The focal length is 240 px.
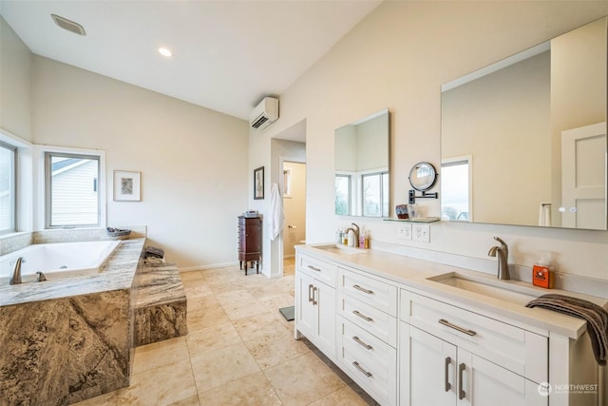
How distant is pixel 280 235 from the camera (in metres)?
4.07

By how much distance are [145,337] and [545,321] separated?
110 inches

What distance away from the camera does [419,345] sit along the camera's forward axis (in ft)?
3.96

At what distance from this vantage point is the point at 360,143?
2.18m

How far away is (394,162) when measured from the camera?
1897mm

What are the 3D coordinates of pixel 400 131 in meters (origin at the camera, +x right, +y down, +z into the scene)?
(0.74, -0.54, 1.86)

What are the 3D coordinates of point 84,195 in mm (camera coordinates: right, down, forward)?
(-3382, -117, 3742)

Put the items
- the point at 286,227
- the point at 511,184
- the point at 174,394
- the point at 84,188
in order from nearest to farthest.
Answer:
the point at 511,184 < the point at 174,394 < the point at 84,188 < the point at 286,227

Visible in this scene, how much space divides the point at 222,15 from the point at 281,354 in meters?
3.07

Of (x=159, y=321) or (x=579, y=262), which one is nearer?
(x=579, y=262)

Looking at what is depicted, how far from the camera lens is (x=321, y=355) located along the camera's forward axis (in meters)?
2.04

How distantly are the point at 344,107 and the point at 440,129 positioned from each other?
1.07 m

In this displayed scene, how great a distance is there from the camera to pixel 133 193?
3.98m

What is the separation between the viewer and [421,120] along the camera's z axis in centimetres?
170

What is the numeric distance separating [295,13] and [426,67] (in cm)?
128

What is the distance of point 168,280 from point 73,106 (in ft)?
10.1

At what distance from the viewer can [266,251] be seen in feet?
13.8

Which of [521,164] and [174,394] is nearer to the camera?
[521,164]

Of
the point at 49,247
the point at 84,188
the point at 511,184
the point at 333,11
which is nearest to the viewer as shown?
the point at 511,184

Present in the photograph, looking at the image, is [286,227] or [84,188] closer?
[84,188]

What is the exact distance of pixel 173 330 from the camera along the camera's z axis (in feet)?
7.64

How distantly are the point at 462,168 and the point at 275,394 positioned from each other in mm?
1880

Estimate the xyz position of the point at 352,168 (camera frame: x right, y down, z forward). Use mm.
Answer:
(459, -321, 2283)
